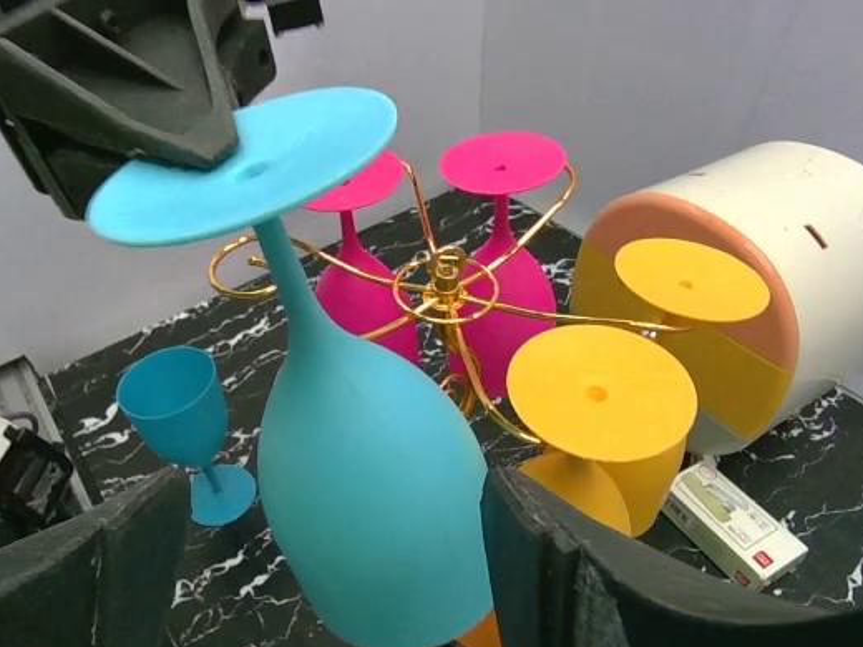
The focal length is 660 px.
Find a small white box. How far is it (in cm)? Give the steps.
Pixel: (744, 539)
Endpoints: (705, 555), (754, 501)
Apparent size = sqrt((754 - 705)^2 + (555 - 501)^2) = 73 px
Real size ≈ 6.4 cm
Depth = focal length * real size / apparent size = 660 * 6.4 / 73 = 57.9 cm
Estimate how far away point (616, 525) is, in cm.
30.9
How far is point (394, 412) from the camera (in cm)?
19.0
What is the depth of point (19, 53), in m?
0.17
